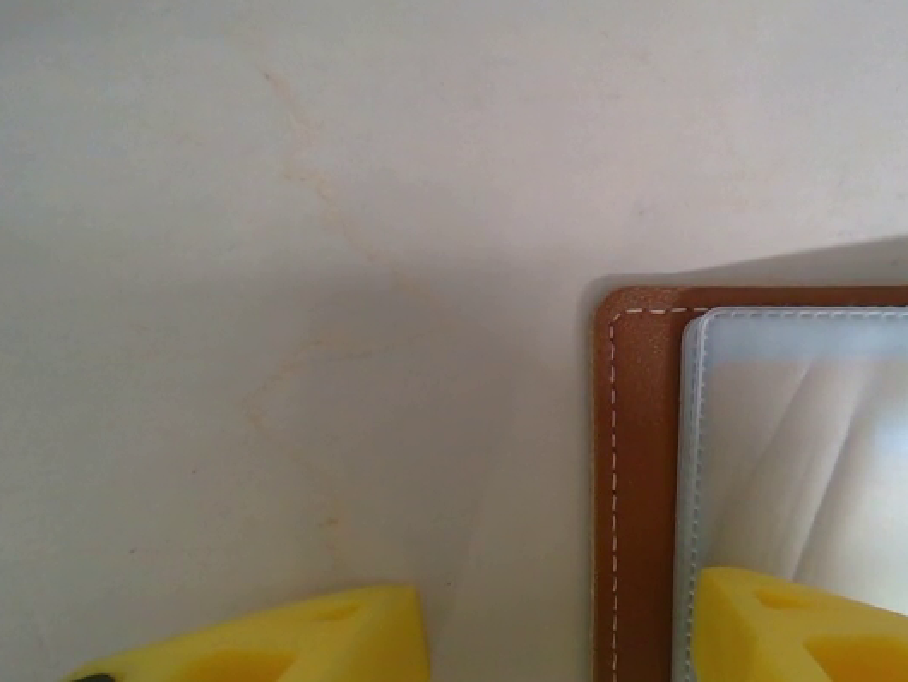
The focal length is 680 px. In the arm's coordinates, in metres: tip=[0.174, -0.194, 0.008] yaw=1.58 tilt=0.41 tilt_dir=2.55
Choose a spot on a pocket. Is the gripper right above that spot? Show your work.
Pocket: at (883, 453)
Spot straight below the gripper: (551, 599)
Error right in the picture ≈ 0.048 m
Error up in the picture ≈ 0.019 m
Picture right, in the arm's axes = (cos(yaw), sin(yaw)) = (cos(1.58), sin(1.58)) = (-0.009, 1.000)
Picture up, in the arm's axes = (-sin(yaw), cos(yaw)) = (-1.000, -0.009)
Move = error right × picture right + error up × picture up = 0.048 × (-0.009, 1.000) + 0.019 × (-1.000, -0.009) = (-0.019, 0.048) m
New position = tip + move = (0.174, -0.194) + (-0.019, 0.048) = (0.155, -0.146) m
Length of the move = √((-0.019)² + 0.048²) = 0.052 m
Lined up (within 0.02 m)? 0.052 ≥ 0.02, so no
